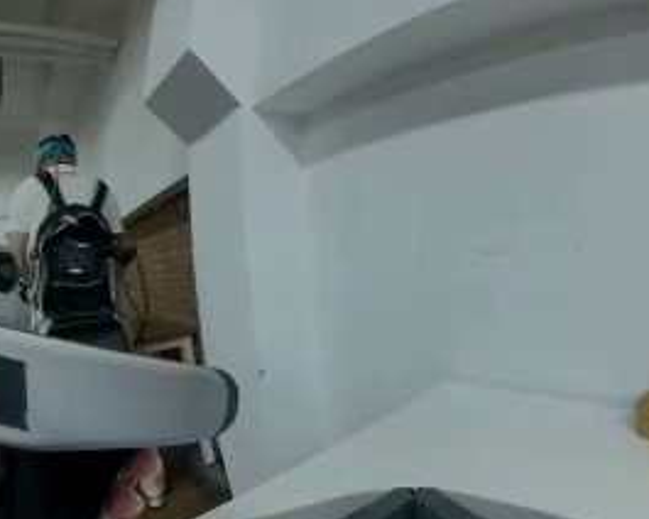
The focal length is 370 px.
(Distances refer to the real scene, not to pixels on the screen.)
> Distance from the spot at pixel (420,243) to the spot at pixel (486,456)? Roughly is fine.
50 centimetres
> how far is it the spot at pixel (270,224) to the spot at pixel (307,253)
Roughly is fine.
14 centimetres
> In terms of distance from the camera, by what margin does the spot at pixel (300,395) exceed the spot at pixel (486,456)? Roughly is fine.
65 centimetres
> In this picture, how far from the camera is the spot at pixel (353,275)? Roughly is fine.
99 centimetres
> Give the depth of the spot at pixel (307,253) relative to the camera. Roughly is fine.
114 centimetres
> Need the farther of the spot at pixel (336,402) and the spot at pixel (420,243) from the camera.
The spot at pixel (336,402)
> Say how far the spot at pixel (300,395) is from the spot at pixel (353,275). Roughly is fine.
42 centimetres
